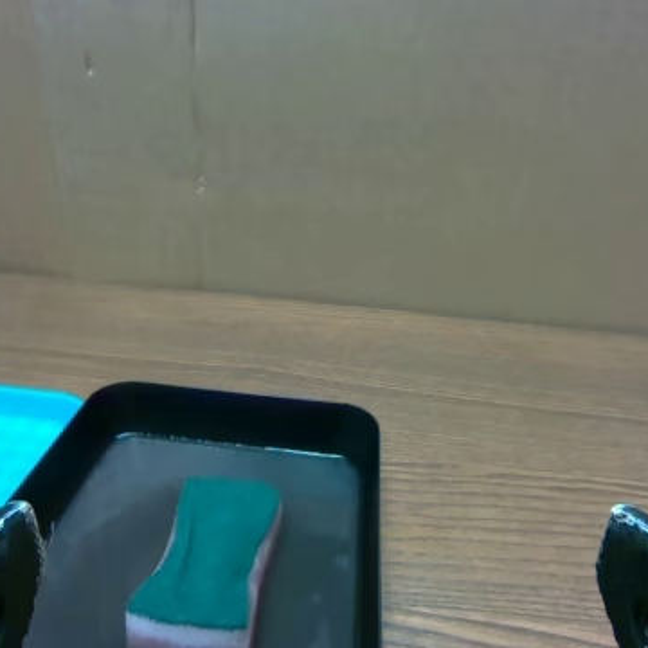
### Compute the depth of the black tray seen at x=171, y=414 in camera coordinates.
39.3 cm.

### Are my fingertips within 10 cm of the sponge seen at x=191, y=609? True or false?
False.

### Tell me whether the black tray seen at x=171, y=414 is left or right of the end effector.
Left.

